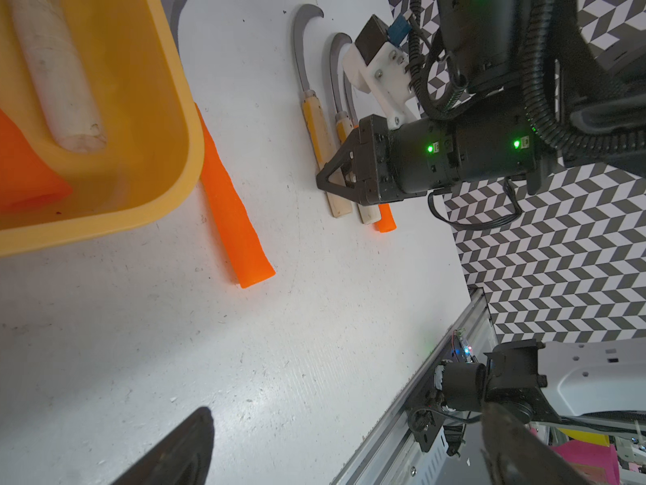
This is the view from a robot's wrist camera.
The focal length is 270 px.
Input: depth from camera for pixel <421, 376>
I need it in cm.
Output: 38cm from the camera.
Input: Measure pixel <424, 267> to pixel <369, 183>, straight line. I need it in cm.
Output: About 26cm.
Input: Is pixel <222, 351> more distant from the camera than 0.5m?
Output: no
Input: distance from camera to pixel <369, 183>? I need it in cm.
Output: Depth: 24cm.
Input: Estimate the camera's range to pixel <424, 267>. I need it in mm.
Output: Maybe 452mm.
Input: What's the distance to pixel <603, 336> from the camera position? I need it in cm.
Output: Estimated at 50cm.
